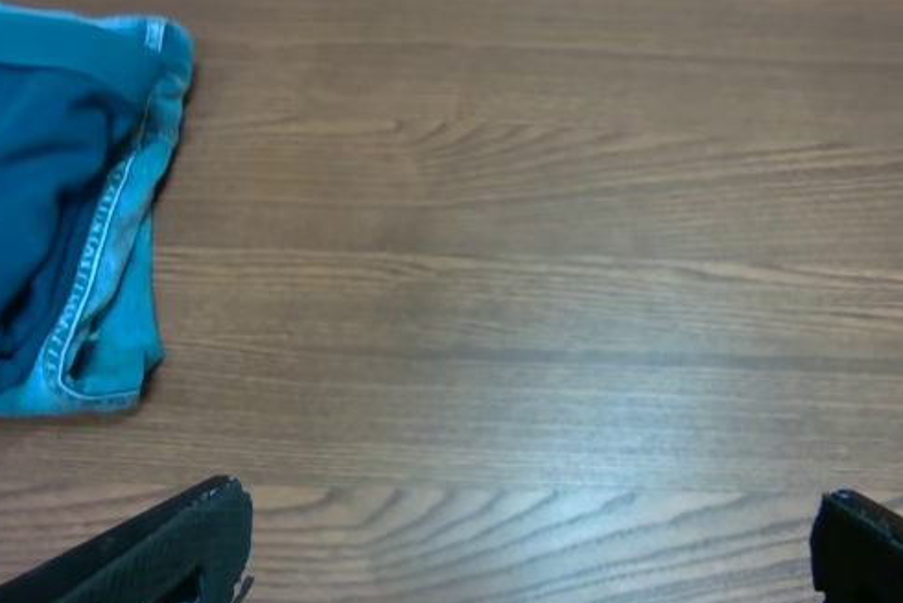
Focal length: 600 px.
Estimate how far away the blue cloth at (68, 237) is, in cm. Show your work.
Physical size ~ 24.3 cm
Opposite edges: (68, 13), (68, 412)
Size in pixels = 412 - 13 = 399 px
Depth = focal length * physical size / size in pixels = 600 * 24.3 / 399 = 36.5 cm
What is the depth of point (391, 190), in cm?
44.7
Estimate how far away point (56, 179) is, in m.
0.348
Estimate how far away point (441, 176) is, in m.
0.456
